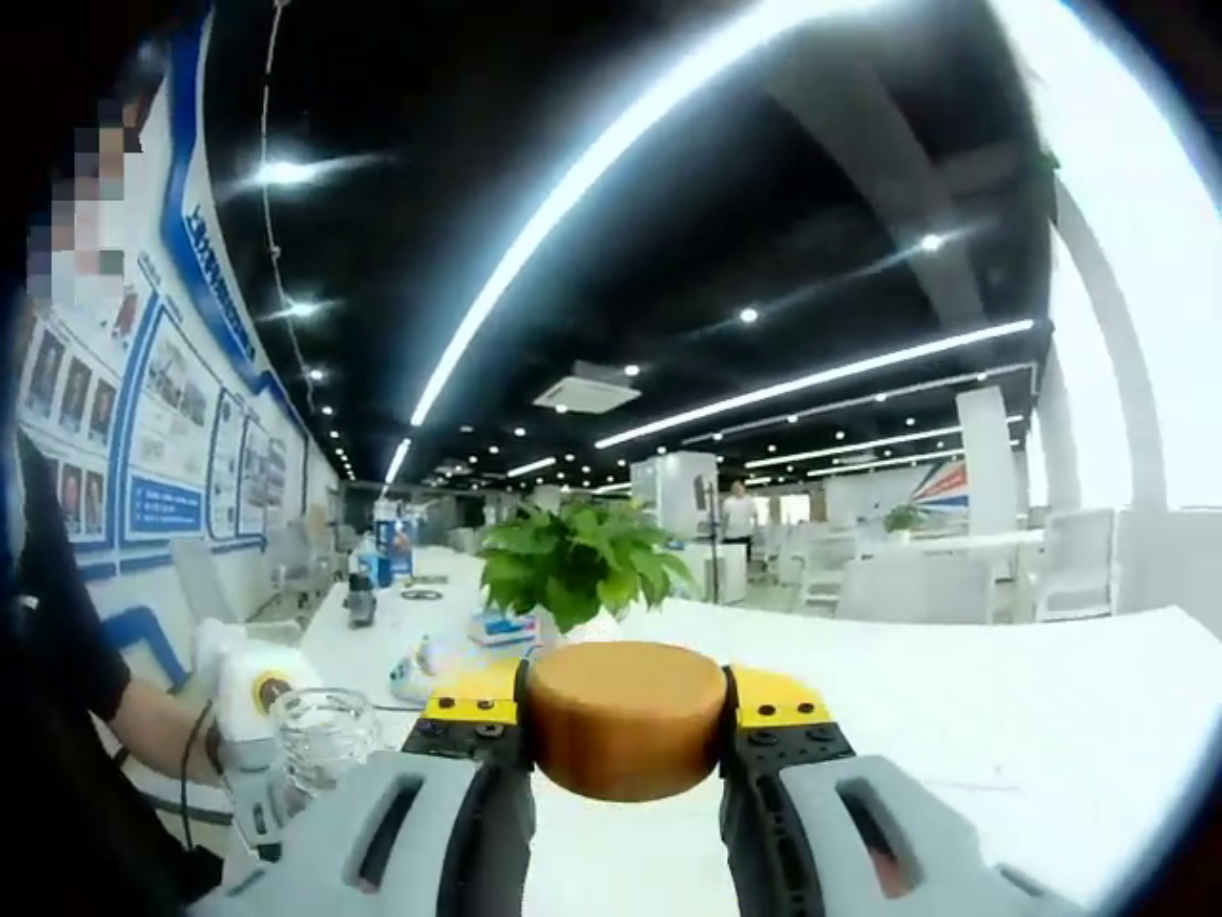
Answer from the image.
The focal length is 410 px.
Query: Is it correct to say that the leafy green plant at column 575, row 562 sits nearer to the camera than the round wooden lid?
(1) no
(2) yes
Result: 1
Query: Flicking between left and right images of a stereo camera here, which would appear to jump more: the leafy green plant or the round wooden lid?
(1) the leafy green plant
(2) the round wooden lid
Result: 2
